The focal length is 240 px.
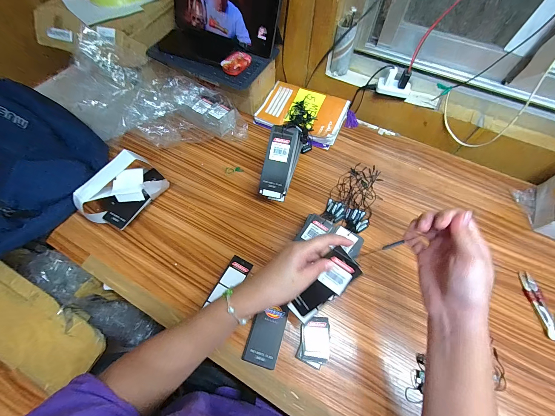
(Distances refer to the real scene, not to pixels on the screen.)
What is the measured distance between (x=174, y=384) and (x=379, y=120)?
0.659 meters

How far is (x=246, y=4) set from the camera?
0.514 meters

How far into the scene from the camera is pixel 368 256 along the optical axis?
17.85 inches

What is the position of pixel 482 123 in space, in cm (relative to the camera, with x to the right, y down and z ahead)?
(44.1, -18.2, 52.4)

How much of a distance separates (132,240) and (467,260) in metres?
0.516

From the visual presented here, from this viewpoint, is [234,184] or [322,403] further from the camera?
[234,184]

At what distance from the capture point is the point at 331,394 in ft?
1.178

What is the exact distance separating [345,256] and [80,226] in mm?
508

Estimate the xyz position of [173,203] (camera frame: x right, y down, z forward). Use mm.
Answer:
(-216, -10, 506)

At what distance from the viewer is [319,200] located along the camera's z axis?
518 mm

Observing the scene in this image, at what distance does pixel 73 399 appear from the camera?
24.4 cm

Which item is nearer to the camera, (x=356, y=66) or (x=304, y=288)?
(x=304, y=288)

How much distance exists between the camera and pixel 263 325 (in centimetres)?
39.3

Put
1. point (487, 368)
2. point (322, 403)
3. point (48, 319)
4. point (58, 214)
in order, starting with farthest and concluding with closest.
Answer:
point (58, 214) > point (48, 319) > point (322, 403) > point (487, 368)

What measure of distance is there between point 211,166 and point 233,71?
20.8 centimetres

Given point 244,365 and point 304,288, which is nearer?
point 304,288

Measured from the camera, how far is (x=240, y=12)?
528mm

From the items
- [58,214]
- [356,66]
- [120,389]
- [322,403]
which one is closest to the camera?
[120,389]

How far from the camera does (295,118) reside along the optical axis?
0.605m

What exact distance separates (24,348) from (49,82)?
659 mm

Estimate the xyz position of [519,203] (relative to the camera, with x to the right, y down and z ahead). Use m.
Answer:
(0.504, -0.010, 0.507)

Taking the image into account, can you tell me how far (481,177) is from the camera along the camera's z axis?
1.777 ft

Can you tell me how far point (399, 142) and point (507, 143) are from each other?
0.207 metres
